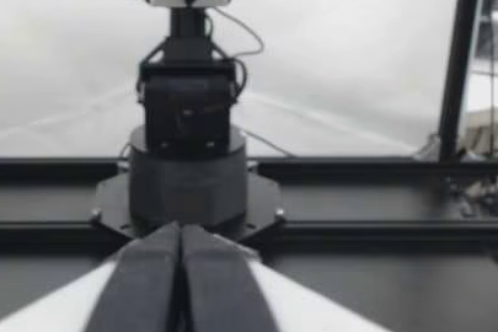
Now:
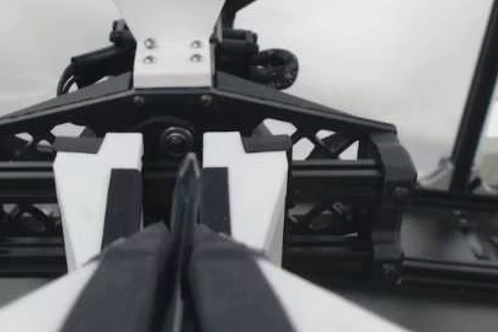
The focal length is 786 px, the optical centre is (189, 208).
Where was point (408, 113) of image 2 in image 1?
[398, 98]
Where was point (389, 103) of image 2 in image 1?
[380, 91]
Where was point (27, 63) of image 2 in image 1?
[67, 89]
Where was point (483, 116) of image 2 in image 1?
[461, 92]
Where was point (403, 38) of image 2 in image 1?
[386, 34]
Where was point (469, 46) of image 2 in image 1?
[443, 34]
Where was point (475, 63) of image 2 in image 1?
[450, 48]
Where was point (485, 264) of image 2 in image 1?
[469, 220]
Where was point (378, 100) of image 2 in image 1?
[370, 89]
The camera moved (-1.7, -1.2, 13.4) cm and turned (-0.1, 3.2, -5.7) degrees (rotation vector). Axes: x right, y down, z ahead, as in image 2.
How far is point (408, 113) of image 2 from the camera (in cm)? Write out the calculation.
Match in image 1: (398, 98)
Lens distortion: small
Corrected for the turn = (398, 98) rotated by (0.1, -3.2, 5.7) degrees = (362, 117)
Shift in x = 362 - 408 = -46 px
Pixels from centre = 362 - 189 = 173 px
Depth = (focal length * move right - pixels from centre * move ahead) / shift = (786 * (-1.7) - 173 * 13.4) / (-46) = (-1336.2 - 2318.2) / (-46) = -3654.4 / (-46) = 79.4 cm
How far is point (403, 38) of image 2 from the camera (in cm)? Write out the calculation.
Match in image 1: (386, 34)
Lens distortion: small
Corrected for the turn = (386, 34) rotated by (0.1, -3.2, 5.7) degrees = (356, 53)
Shift in x = 356 - 403 = -47 px
Pixels from centre = 356 - 189 = 167 px
Depth = (focal length * move right - pixels from centre * move ahead) / shift = (786 * (-1.7) - 167 * 13.4) / (-47) = (-1336.2 - 2237.8) / (-47) = -3574 / (-47) = 76.0 cm
